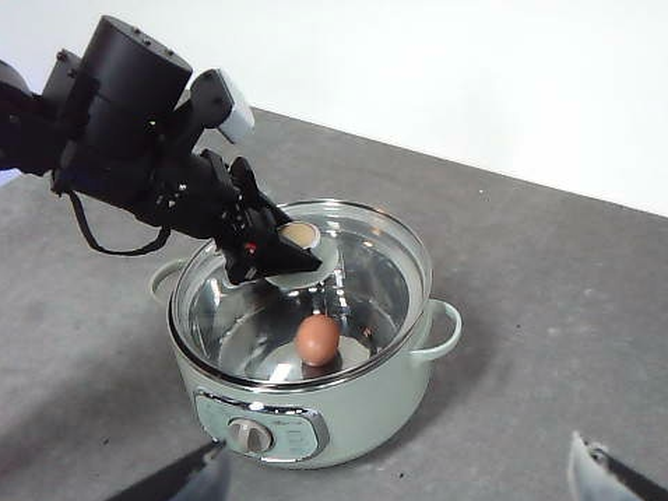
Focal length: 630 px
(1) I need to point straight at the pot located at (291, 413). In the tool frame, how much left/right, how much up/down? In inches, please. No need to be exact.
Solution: left by 4 inches, down by 7 inches
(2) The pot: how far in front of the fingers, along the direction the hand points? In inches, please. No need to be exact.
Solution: 13 inches
